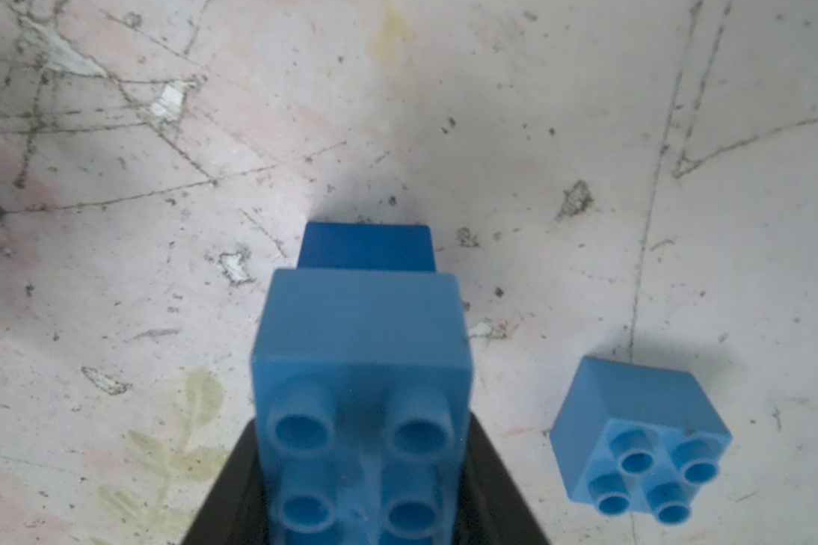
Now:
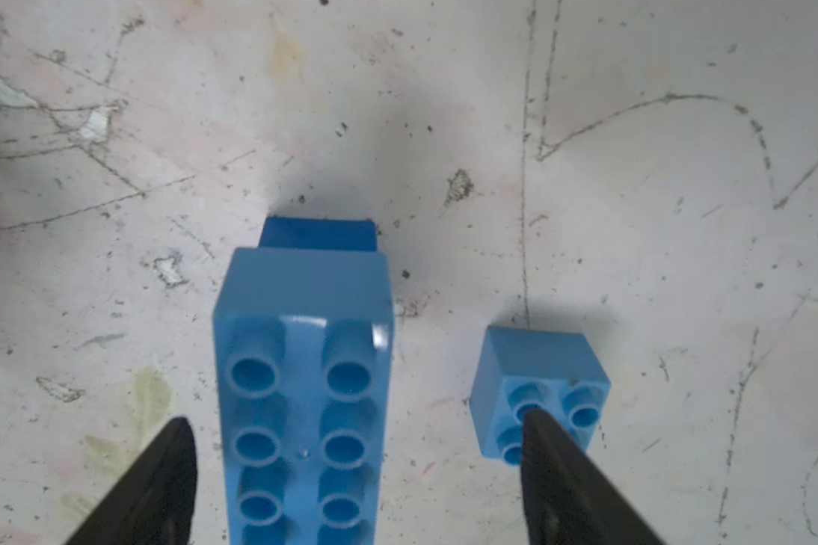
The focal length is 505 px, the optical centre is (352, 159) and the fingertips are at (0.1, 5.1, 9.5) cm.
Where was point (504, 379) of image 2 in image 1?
[609, 422]
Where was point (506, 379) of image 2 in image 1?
[611, 422]
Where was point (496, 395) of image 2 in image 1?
[596, 437]
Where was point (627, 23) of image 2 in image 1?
[812, 22]
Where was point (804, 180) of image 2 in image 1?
out of view
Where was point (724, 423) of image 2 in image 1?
out of view
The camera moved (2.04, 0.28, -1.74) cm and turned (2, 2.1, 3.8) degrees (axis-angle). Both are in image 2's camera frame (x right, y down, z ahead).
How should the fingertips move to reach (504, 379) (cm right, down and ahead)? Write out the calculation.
Match in image 1: (609, 422)
Lens distortion: small
Corrected for the turn = (609, 422) rotated by (-2, -2.1, -3.8) degrees = (608, 423)
Parallax in x = 608 - 504 = 104 px
Pixels from centre = 608 - 352 = 256 px
Depth = (focal length × move right - pixels from centre × move ahead) / parallax = (505 × 2.04 - 256 × (-1.74)) / 104 = (1030.2 - (-445.44)) / 104 = 1475.64 / 104 = 14.2 cm
Right of the camera ≈ 4.3 cm
Down from the camera ≈ 5.8 cm
From the fingertips = (right, down, depth) - fingertips = (4.3, 5.8, 14.2) - (0.1, 5.1, 9.5) = (4.2, 0.7, 4.7) cm
Is that point where the fingertips would close? no
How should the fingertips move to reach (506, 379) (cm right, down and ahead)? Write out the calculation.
Match in image 1: (611, 422)
Lens distortion: small
Corrected for the turn = (611, 422) rotated by (-2, -2.1, -3.8) degrees = (610, 422)
Parallax in x = 610 - 506 = 104 px
Pixels from centre = 610 - 352 = 258 px
Depth = (focal length × move right - pixels from centre × move ahead) / parallax = (505 × 2.04 - 258 × (-1.74)) / 104 = (1030.2 - (-448.92)) / 104 = 1479.12 / 104 = 14.2 cm
Right of the camera ≈ 4.3 cm
Down from the camera ≈ 5.8 cm
From the fingertips = (right, down, depth) - fingertips = (4.3, 5.8, 14.2) - (0.1, 5.1, 9.5) = (4.2, 0.7, 4.7) cm
Is that point where the fingertips would close? no
